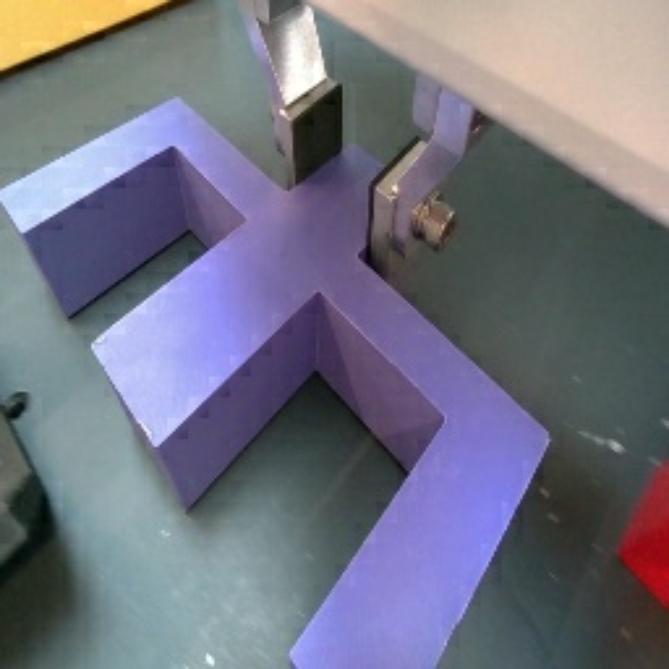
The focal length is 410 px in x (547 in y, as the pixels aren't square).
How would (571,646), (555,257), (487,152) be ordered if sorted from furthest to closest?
(487,152) > (555,257) > (571,646)

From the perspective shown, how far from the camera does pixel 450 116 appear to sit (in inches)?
4.18

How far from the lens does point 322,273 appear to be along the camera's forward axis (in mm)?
125

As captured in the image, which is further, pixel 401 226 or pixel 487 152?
pixel 487 152

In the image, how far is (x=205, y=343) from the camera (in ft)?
0.367

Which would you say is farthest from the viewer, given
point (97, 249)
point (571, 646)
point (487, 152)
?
point (487, 152)

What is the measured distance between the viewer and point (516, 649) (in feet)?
0.342

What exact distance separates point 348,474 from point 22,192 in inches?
5.10

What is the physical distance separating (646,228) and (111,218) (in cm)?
22.8

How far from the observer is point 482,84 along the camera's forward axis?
68 mm

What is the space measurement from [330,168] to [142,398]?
0.089 metres

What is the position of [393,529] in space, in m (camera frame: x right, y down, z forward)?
(0.015, 0.032, 0.090)

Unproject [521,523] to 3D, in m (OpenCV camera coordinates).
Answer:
(0.057, 0.042, 0.119)

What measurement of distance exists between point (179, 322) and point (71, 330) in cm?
5.7

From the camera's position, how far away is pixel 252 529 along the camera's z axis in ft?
0.377

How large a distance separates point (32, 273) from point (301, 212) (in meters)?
0.106

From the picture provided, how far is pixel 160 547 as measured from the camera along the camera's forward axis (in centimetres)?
11.1

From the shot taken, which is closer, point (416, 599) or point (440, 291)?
point (416, 599)

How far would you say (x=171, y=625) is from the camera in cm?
10.2

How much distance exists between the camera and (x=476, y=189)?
7.53 inches

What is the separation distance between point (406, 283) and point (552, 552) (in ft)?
0.275

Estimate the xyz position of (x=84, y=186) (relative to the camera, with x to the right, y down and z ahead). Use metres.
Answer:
(-0.083, -0.038, 0.139)
